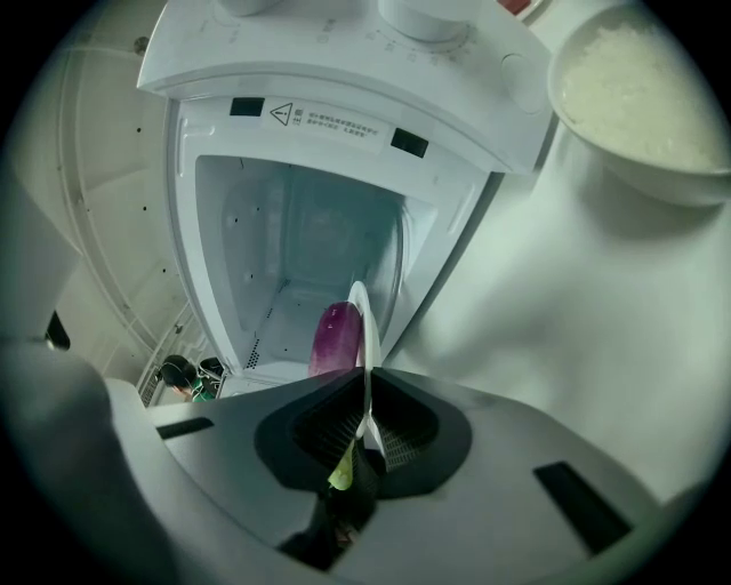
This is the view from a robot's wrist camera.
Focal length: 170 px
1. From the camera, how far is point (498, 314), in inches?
4.2 in.
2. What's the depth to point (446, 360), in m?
0.148 m.
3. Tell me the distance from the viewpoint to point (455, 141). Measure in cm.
7.8 cm.
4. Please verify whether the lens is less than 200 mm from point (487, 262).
Yes.
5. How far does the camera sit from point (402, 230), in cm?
16.0 cm.
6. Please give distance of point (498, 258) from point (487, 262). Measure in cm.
1.1 cm.
